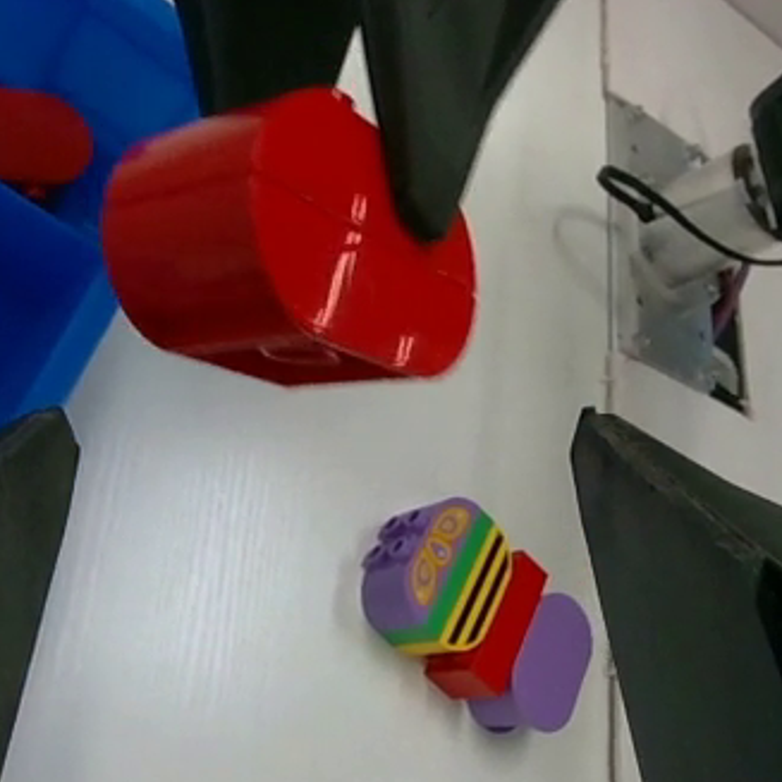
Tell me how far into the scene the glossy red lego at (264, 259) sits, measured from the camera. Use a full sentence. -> Along the camera's viewing axis, the glossy red lego at (264, 259) is 0.129 metres out.
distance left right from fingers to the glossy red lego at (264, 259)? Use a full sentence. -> The left/right displacement of the glossy red lego at (264, 259) relative to the tool tip is 0.006 metres left.
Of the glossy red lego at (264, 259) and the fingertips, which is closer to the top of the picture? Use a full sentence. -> The glossy red lego at (264, 259) is nearer the top of the picture than the fingertips.
